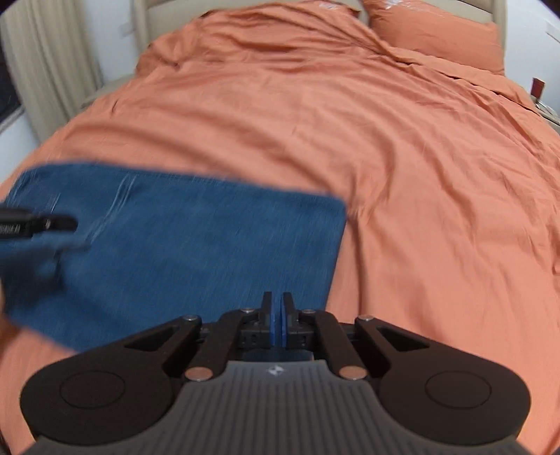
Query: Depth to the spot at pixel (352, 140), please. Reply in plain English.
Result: Measured from the camera, the spot at pixel (352, 140) is 13.3 inches away.
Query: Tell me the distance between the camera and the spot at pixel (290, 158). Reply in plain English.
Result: From where the picture was taken, the spot at pixel (290, 158) is about 12.4 inches away.
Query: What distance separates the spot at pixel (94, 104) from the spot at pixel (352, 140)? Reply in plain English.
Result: A string stretched from the spot at pixel (94, 104) to the spot at pixel (352, 140) would measure 36.0 inches.
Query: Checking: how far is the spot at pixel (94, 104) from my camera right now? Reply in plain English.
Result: From the viewpoint of this photo, the spot at pixel (94, 104) is 26.8 inches away.
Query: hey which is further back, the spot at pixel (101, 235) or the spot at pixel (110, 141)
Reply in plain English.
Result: Of the spot at pixel (101, 235) and the spot at pixel (110, 141), the one farther from the camera is the spot at pixel (110, 141).
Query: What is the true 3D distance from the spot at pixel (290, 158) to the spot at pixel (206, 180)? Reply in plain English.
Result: distance from the spot at pixel (290, 158) to the spot at pixel (206, 180) is roughly 4.2 inches
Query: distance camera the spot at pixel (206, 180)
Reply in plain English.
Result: The range from the camera to the spot at pixel (206, 180) is 11.8 inches.
